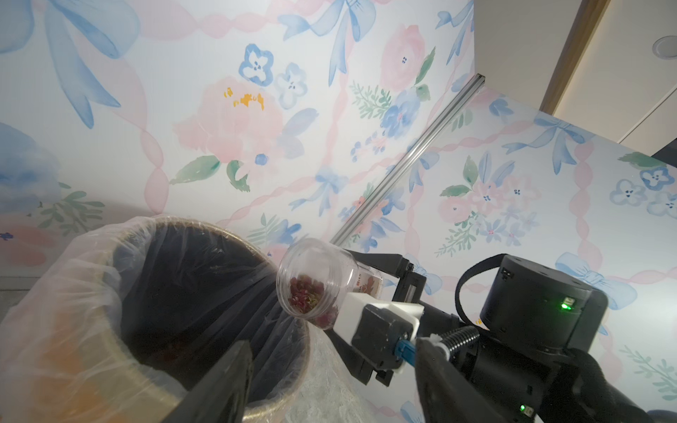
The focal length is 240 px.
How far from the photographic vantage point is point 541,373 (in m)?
0.191

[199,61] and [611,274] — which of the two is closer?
[199,61]

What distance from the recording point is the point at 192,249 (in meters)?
0.314

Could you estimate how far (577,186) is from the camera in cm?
62.7

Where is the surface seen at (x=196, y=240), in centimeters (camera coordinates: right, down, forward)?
(-18.1, 3.1, 31.1)

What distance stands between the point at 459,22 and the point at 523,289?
706 millimetres

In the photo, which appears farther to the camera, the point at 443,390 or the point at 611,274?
the point at 611,274

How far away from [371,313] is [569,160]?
0.812 m

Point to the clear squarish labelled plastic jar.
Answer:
[316, 273]

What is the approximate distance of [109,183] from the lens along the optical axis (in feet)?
1.203

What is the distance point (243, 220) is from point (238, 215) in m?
0.022

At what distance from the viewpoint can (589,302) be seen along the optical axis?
0.185 meters

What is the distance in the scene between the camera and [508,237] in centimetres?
67.7

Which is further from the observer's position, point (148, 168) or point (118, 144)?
point (148, 168)

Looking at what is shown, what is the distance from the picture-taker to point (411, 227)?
0.820 metres

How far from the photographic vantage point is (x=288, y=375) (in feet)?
0.804

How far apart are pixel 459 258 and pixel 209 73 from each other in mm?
757

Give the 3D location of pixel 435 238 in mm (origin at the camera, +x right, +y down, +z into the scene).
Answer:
(334, 70, 773)
